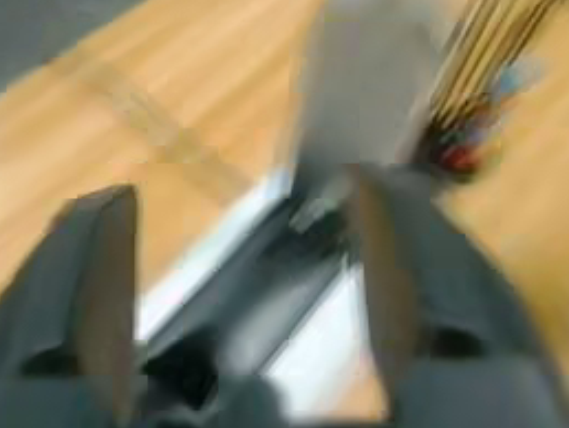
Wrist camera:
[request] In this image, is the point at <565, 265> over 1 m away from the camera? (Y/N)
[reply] N
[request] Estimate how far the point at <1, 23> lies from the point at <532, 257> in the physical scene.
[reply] Roughly 1.574 m
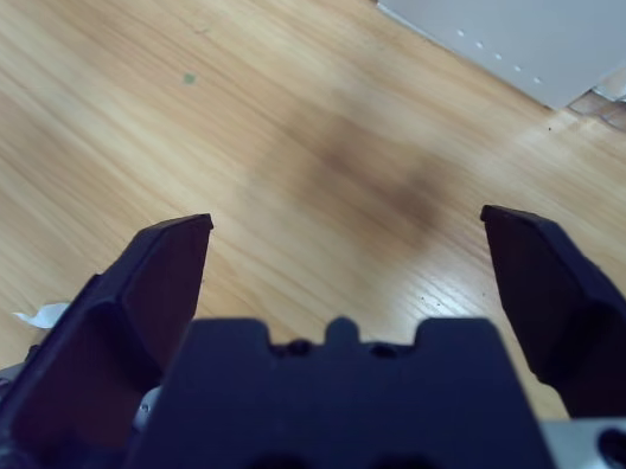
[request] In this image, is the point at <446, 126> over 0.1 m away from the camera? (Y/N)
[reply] Y
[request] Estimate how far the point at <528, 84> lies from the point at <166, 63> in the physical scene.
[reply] Roughly 0.226 m
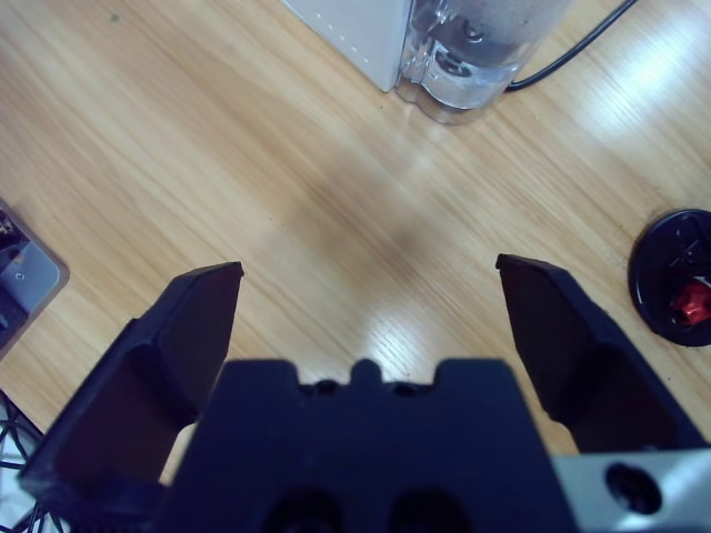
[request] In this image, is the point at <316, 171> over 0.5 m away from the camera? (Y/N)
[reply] N
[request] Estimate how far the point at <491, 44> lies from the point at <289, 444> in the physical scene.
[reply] Roughly 0.213 m
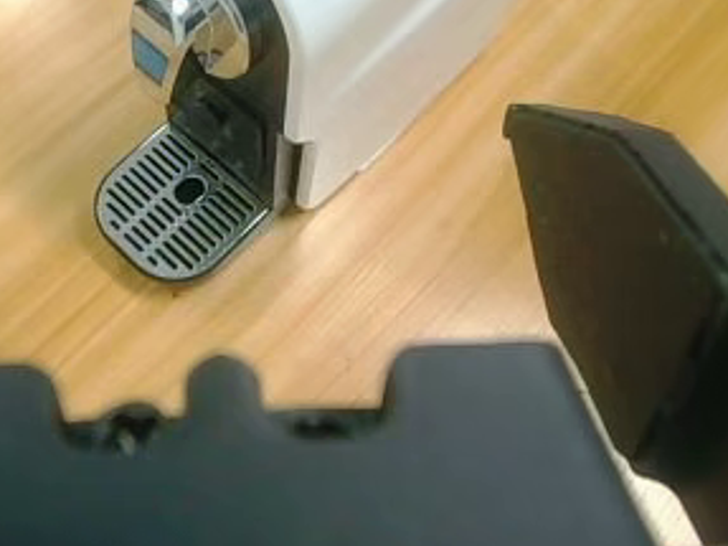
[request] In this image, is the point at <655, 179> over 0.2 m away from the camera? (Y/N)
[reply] N
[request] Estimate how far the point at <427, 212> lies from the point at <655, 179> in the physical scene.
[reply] Roughly 0.359 m
